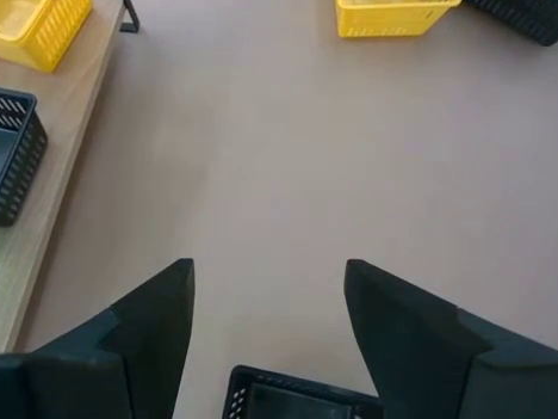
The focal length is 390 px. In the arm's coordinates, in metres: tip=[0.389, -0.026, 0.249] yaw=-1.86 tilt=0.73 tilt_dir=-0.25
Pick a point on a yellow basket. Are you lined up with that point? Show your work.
Yellow basket: pixel (377, 12)
Where the gripper would land if it went straight down: (257, 334)
Error right in the image ≈ 0.127 m
Error up in the image ≈ 0.306 m
Image right, in the arm's axes = (cos(yaw), sin(yaw)) = (cos(-1.86), sin(-1.86)) = (-0.285, -0.958)
Image up, in the arm's axes = (-sin(yaw), cos(yaw)) = (0.958, -0.285)
Move = error right * image right + error up * image up = 0.127 * (-0.285, -0.958) + 0.306 * (0.958, -0.285) = (0.257, -0.209) m
New position = tip + move = (0.389, -0.026) + (0.257, -0.209) = (0.646, -0.235) m
Length of the move = sqrt(0.257^2 + (-0.209)^2) = 0.331 m
Lined up (within 0.02 m)? 0.331 >= 0.02, so no
